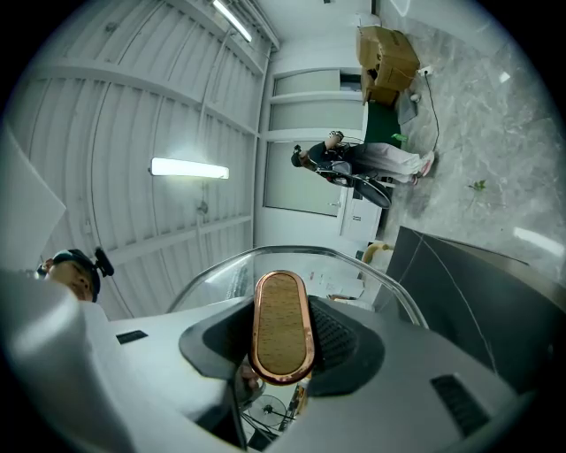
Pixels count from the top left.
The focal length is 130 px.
> Camera-to-spot at x=257, y=111 range? Give it in meters. Roughly is fine. Number only.
2.4
> Any idea how far the spot at x=332, y=188 is from the spot at x=285, y=142? Give it in meters. Roughly is fine. Number only.
1.5
> Please tell me the depth of the spot at x=318, y=138 as seen from the camera. Give it in meters. Roughly is fine. Number only.
2.4
